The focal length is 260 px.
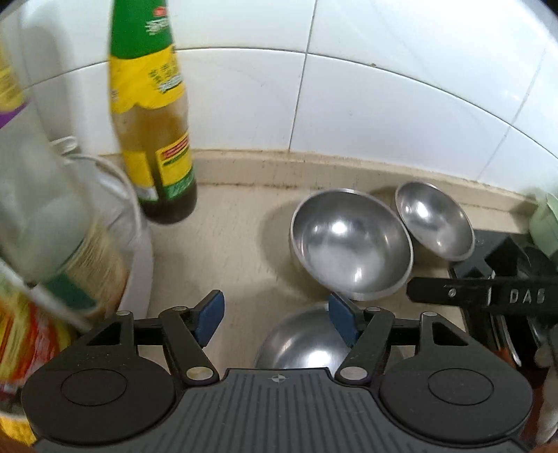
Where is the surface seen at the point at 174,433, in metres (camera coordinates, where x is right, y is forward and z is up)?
(-0.021, 0.038, -0.039)

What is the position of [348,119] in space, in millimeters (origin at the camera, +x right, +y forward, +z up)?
(79, 269, 134)

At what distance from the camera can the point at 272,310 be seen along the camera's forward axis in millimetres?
232

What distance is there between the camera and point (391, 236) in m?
0.235

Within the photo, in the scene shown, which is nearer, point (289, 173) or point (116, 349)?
point (116, 349)

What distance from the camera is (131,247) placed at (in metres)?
0.183

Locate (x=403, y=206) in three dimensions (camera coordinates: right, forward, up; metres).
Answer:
(0.147, 0.282, 0.036)

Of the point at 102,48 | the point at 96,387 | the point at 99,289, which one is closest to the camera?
the point at 96,387

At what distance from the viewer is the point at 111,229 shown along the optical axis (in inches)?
7.29

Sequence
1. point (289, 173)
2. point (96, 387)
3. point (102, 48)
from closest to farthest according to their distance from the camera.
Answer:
point (96, 387), point (102, 48), point (289, 173)

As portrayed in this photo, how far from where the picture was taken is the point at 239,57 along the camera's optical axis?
0.204 meters

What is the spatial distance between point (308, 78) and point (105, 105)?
8.86 inches

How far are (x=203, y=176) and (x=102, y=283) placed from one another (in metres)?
0.199

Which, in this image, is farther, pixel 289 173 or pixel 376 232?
pixel 289 173

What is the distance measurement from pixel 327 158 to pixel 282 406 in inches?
11.73

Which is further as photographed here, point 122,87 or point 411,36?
point 411,36

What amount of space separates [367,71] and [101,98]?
0.953ft

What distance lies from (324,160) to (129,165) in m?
0.218

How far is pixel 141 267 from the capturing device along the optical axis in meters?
0.190

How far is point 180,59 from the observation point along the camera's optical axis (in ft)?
0.646

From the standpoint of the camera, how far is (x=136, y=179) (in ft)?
0.704

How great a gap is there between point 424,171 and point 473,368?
1.140 ft

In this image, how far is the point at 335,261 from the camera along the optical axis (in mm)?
243
